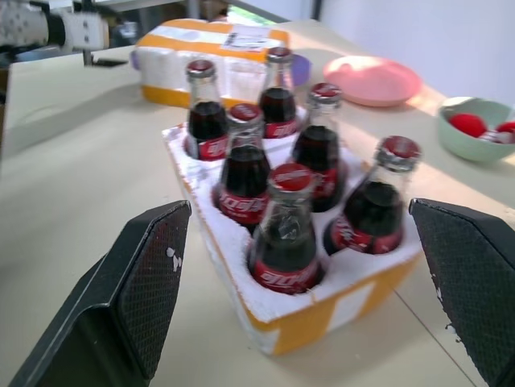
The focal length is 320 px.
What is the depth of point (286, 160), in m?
0.349
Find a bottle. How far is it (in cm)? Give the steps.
Position in the image: (367, 227)
Opposite edges: (354, 249), (418, 147)
Size in the image = √((418 − 354)² + (249 − 147)²) = 120 px
Real size ≈ 9.3 cm
Depth = focal length × real size / size in the image = 320 × 9.3 / 120 = 24.8 cm
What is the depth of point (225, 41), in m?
0.543
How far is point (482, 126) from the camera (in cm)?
48.8
